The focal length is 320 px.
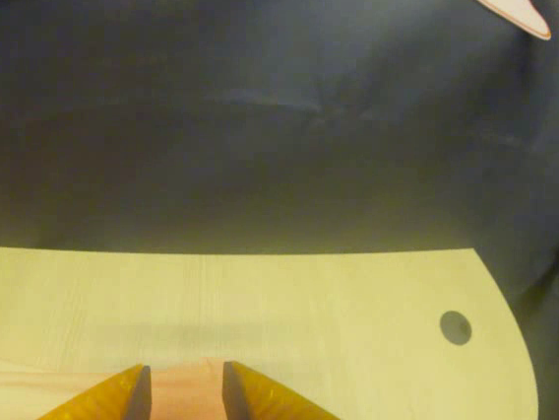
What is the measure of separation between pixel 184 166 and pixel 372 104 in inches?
7.23

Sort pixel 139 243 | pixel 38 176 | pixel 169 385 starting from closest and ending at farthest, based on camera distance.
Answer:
pixel 169 385 → pixel 38 176 → pixel 139 243

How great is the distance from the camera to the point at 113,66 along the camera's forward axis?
20.6 centimetres

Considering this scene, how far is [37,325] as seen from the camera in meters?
0.225

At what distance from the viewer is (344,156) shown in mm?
306

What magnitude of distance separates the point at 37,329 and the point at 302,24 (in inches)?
15.14

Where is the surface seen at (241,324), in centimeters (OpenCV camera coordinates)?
(-3.2, 12.2, 29.0)

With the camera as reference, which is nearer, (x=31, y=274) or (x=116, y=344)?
(x=116, y=344)

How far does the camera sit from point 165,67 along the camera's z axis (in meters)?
0.219

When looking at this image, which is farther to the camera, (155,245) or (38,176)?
(155,245)

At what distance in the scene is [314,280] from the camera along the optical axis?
36.3cm

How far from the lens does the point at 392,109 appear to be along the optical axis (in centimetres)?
28.1

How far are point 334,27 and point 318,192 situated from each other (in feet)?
0.596

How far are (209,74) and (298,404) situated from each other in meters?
0.246

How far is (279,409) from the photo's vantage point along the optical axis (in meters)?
0.097

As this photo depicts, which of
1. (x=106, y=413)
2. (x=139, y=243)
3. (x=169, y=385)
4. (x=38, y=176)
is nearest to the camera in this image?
(x=106, y=413)

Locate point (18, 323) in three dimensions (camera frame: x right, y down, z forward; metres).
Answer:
(-0.244, 0.121, 0.217)

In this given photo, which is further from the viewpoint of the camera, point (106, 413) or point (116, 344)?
point (116, 344)

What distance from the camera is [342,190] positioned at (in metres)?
0.335

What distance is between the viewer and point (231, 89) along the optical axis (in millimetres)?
244

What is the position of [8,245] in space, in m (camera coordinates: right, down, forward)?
(-0.327, 0.039, 0.294)

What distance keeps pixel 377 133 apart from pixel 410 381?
0.879 feet

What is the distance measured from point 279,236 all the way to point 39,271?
27.9 cm
